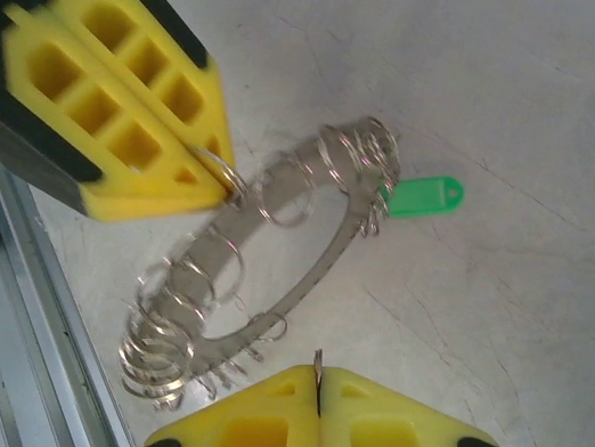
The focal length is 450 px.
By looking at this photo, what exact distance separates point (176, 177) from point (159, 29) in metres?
0.038

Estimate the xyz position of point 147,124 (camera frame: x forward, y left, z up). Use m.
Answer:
(0.112, 0.037, 0.025)

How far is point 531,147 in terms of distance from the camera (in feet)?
0.830

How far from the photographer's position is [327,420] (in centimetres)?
6.8

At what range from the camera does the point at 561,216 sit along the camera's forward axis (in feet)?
0.772

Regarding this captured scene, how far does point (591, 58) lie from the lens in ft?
0.864

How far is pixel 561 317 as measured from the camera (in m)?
0.218

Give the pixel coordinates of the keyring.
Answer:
[358, 160]

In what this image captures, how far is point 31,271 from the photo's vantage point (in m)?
0.310

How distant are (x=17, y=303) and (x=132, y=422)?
4.80 inches

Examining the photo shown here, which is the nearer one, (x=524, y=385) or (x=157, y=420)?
(x=524, y=385)

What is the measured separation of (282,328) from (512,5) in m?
0.257

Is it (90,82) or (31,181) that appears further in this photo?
(31,181)

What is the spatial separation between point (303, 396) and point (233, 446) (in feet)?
0.045

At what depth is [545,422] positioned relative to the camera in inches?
8.04

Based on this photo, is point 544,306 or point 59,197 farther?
point 544,306

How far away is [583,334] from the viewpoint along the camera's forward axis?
0.699ft

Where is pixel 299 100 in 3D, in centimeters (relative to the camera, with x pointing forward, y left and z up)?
(30.6, -0.1, 8.4)
